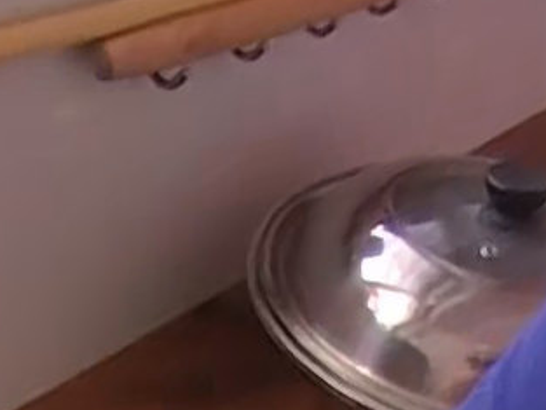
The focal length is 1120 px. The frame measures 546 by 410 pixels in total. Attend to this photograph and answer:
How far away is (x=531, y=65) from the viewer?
3.993 feet

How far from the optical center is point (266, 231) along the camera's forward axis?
0.78 m

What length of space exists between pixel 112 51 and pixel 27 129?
2.83 inches

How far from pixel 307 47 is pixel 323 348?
244 millimetres

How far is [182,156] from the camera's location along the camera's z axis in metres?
0.79

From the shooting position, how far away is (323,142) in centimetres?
96.0

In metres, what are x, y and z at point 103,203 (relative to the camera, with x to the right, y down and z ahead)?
(-0.113, -0.001, 0.745)

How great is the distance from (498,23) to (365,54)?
228 millimetres

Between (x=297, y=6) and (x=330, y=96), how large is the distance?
13.6 centimetres

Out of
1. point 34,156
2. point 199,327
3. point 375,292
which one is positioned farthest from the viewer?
point 199,327

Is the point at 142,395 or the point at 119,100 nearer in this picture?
the point at 119,100

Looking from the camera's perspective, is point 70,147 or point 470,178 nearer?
point 70,147

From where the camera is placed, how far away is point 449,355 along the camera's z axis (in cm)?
70.6

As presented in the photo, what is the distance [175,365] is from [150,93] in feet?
0.74

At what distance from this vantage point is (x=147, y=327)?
852 mm

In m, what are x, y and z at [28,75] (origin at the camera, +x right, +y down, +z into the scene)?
(-0.139, -0.073, 0.631)

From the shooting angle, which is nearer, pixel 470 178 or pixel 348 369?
pixel 348 369

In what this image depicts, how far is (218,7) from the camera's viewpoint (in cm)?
74.4

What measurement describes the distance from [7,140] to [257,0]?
216 mm

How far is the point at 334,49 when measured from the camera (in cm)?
86.6

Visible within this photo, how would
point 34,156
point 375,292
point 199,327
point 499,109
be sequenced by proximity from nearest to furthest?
1. point 34,156
2. point 375,292
3. point 199,327
4. point 499,109

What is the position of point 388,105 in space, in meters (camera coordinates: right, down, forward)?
(0.106, -0.091, 1.024)

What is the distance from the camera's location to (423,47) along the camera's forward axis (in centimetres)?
99.3
